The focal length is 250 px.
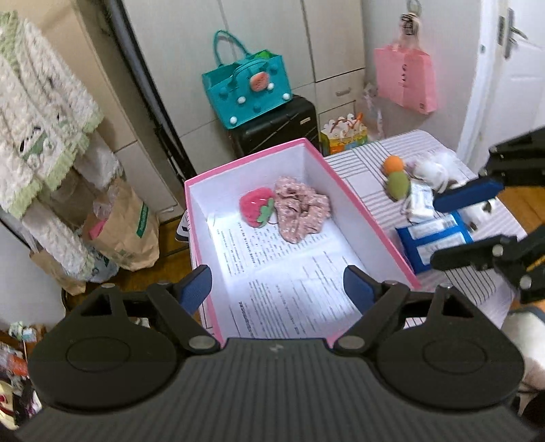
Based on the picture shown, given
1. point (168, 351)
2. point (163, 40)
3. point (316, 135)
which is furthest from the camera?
point (316, 135)

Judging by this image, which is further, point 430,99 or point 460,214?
point 430,99

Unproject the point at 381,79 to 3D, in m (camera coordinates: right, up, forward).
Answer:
(0.503, 0.617, 1.015)

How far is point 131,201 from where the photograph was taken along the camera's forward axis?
0.99 meters

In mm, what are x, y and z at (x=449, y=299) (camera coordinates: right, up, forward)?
(66, -34, 76)

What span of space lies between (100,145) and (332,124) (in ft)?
3.84

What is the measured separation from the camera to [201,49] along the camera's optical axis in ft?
2.61

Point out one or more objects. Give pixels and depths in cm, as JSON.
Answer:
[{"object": "orange ball", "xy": [393, 164], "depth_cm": 43.7}, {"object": "pink bag", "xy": [405, 79], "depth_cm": 89.6}, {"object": "pink plush strawberry", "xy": [255, 205], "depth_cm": 40.5}, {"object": "floral pink cloth", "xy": [301, 209], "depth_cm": 41.0}, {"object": "striped table", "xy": [368, 163], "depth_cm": 49.4}, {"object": "paper bag", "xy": [125, 231], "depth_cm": 89.9}]

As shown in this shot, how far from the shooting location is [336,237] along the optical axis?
39.0 cm

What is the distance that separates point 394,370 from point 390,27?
1300mm

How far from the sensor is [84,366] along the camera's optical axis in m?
0.04

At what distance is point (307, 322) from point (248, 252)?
0.15 m

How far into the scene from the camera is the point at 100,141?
2.899 ft

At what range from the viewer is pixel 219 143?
3.657ft

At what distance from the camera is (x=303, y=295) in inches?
13.40

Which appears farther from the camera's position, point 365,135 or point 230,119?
point 365,135

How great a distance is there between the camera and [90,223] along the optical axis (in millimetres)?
889

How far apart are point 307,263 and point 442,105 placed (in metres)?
0.95
